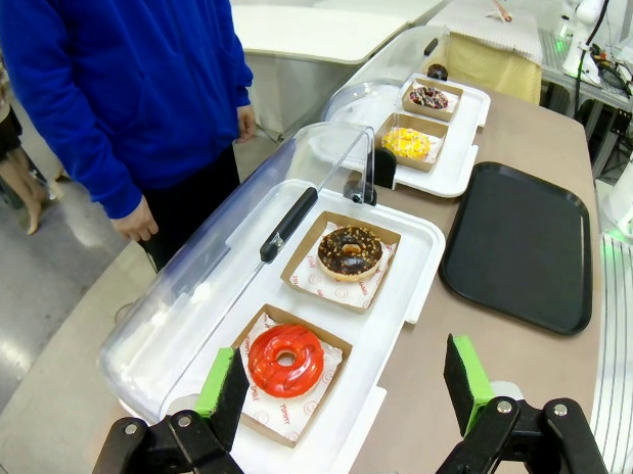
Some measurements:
[INFO] red donut position in the image: (285, 359)
[INFO] the spot at pixel (475, 102) z-depth: 84.3 cm
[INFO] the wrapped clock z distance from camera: Wrapped clock not visible
[INFO] depth order the spot at pixel (336, 211) vs the spot at pixel (75, 438) - farther: The spot at pixel (75, 438)
[INFO] the cardboard tray seen at (334, 376) depth value: 42.1 cm
[INFO] the black tray z-depth: 56.5 cm
